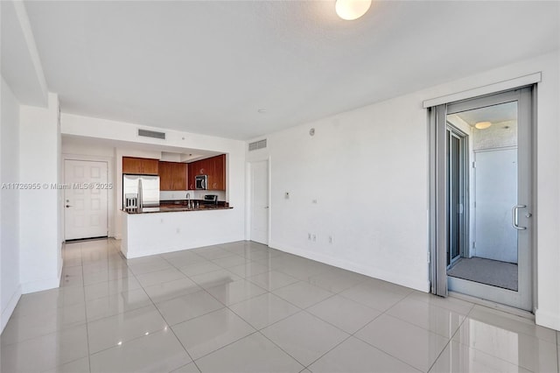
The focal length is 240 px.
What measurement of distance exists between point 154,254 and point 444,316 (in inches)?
196

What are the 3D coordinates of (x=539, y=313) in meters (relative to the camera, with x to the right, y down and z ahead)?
(2.58, 1.26, 2.42)

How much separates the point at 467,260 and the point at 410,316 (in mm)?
1362

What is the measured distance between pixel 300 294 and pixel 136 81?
3363mm

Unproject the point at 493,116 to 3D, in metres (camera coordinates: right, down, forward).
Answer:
(2.60, -0.85, 2.96)

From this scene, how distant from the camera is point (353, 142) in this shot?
4012 millimetres

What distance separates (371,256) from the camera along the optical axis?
12.3 feet

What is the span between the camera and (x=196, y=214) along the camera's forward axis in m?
5.67

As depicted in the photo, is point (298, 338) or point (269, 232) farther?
point (269, 232)

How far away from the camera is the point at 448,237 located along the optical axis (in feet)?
10.5

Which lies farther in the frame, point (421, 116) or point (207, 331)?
point (421, 116)

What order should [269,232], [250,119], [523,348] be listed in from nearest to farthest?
1. [523,348]
2. [250,119]
3. [269,232]

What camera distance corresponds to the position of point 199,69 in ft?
8.87

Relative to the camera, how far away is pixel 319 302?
2.93 metres

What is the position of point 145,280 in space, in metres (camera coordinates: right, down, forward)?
(-1.99, 1.39, 3.61)

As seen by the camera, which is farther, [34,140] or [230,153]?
[230,153]

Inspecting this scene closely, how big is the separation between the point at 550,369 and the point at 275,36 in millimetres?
3433

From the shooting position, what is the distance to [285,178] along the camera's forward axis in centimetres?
532

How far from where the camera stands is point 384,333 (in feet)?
7.59

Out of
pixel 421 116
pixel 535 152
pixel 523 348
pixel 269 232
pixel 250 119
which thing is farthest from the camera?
pixel 269 232

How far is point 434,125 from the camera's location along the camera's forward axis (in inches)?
126

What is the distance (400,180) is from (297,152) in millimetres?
2159

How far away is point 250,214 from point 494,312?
4924 mm
